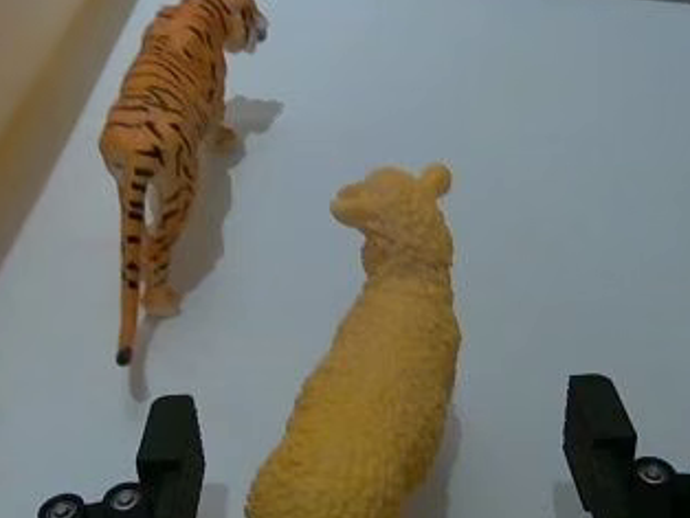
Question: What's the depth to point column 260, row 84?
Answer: Around 12.4 inches

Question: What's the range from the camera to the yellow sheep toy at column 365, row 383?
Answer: Around 6.8 inches

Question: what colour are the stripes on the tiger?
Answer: the tiger's stripes are black.

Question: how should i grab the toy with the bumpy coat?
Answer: close the jaws gently on both sides of its body rather than pulling it by the head or ears.

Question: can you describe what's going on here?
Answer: two toy animals are on a plain pale surface, a striped tiger at the upper left and a yellow one with a bumpy, woolly-looking coat nearer the camera. both are seen from behind and above, and the dark tips of a gripper show at the bottom corners.

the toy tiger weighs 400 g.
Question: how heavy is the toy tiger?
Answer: it's 400 g

